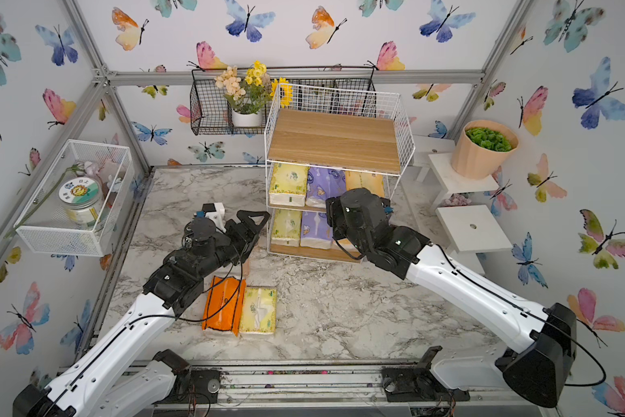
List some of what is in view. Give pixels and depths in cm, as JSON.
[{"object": "artificial flowers in white pot", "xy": [247, 102], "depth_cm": 93.9}, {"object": "pink pot with green plant", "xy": [482, 148], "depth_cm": 78.8}]
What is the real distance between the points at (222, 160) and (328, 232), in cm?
54.8
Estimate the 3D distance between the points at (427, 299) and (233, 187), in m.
0.749
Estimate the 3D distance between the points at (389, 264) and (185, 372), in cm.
49.8
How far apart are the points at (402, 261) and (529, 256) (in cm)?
54.5
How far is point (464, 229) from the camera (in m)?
0.862
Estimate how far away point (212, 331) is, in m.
0.782
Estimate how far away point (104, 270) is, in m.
0.993
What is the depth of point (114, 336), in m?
0.456
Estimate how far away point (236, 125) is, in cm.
95.7
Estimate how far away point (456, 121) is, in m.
1.091
